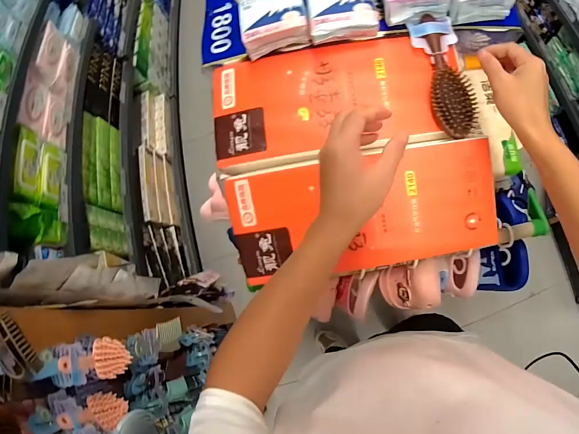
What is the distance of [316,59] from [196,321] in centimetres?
94.3

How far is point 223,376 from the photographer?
1.074 ft

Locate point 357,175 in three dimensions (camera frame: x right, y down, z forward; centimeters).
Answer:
(6.1, -3.8, 31.7)

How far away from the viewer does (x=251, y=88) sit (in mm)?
502

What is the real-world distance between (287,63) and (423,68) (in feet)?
0.660

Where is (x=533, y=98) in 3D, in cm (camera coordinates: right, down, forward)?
(24.1, -12.3, 28.1)

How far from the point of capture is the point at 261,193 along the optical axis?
49.0 cm

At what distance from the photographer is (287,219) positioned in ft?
1.604

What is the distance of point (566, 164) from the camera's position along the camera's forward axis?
26.3cm

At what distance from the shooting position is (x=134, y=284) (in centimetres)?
77.2

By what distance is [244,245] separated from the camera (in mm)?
515

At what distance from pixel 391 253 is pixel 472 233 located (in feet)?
0.395

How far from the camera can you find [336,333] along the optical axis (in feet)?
4.612

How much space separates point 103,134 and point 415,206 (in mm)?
1155

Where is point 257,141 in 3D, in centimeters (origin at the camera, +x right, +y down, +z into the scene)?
(-4.9, -10.6, 49.9)

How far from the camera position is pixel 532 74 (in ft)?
0.917
